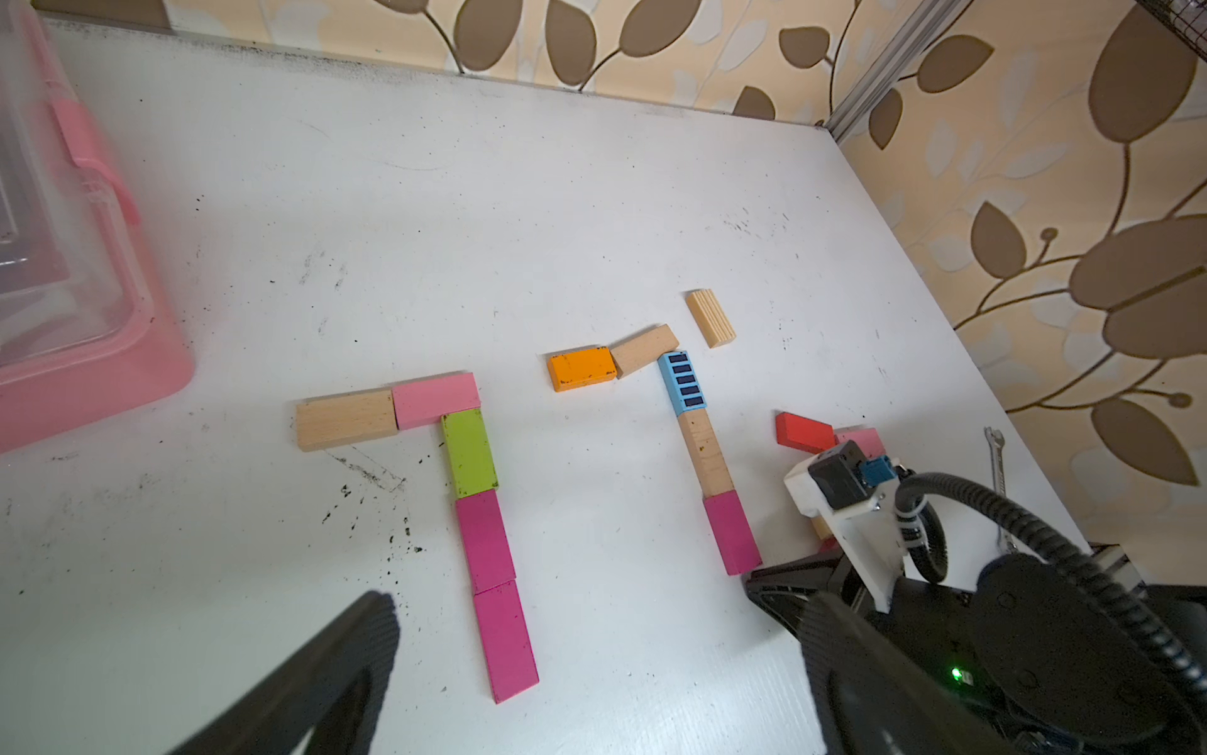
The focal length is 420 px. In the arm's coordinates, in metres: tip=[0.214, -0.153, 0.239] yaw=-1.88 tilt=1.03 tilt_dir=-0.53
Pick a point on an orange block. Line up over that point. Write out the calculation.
Orange block: at (581, 369)
Where the gripper would land: (488, 628)
Gap right in the image ≈ 0.054 m
Gap up in the image ≈ 0.186 m
Image right, in the arm's axes = (cos(yaw), sin(yaw)) = (cos(-1.88), sin(-1.88)) = (-0.304, -0.953)
Image up, in the arm's axes = (-sin(yaw), cos(yaw)) = (0.953, -0.304)
Move = gap right · image right + gap up · image up = 0.054 · (-0.304, -0.953) + 0.186 · (0.953, -0.304) = (0.161, -0.108) m
Target = tip + move = (0.214, -0.153) + (0.161, -0.108) = (0.375, -0.261) m
Length of the move = √(0.161² + (-0.108)²) = 0.194 m
Lined up before moving (within 0.02 m)? 0.194 ≥ 0.02, so no
